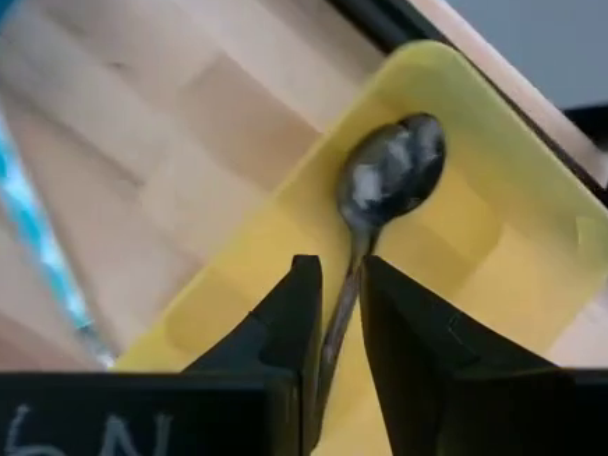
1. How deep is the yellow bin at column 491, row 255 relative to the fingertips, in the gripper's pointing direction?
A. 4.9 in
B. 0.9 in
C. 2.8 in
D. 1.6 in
A
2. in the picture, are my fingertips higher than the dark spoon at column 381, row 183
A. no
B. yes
A
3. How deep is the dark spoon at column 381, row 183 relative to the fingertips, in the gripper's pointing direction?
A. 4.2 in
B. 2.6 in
A
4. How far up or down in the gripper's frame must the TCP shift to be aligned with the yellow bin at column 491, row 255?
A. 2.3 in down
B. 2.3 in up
A
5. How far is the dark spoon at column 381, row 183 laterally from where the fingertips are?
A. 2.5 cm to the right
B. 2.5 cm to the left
A
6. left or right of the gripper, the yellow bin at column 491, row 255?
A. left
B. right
B
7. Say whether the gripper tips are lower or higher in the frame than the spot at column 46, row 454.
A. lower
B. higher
B
